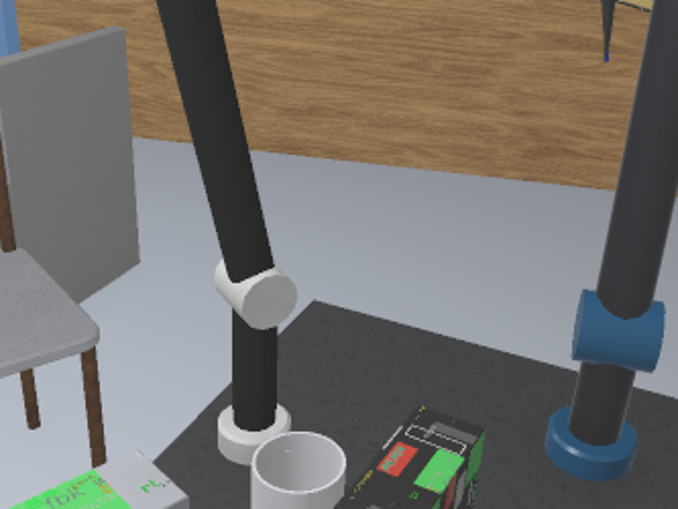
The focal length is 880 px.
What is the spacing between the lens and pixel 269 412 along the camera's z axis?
3.019ft

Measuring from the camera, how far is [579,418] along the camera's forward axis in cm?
92.0

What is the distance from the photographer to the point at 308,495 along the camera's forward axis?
73.3cm

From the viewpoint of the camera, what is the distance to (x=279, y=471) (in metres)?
0.81

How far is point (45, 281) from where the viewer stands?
1780 mm

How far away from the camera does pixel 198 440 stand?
96.1 centimetres

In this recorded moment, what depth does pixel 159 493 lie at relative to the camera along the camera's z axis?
48.5 cm

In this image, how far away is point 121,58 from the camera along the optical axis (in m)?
2.50
